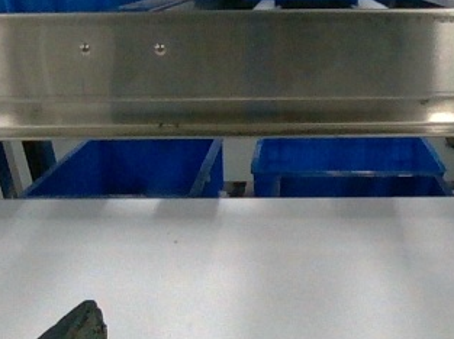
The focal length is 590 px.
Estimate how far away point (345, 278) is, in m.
0.45
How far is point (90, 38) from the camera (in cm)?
43.7
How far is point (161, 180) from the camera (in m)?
1.60
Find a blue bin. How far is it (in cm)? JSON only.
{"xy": [401, 155], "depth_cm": 158.2}
